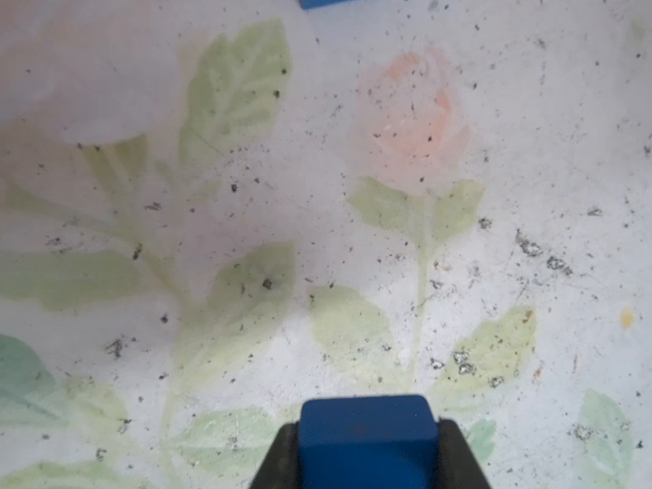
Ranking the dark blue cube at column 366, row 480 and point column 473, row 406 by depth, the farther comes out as point column 473, row 406.
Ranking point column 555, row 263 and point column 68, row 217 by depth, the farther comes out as point column 555, row 263.
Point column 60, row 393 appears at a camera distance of 14.8 cm.
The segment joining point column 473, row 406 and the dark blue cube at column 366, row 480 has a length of 9.8 cm.
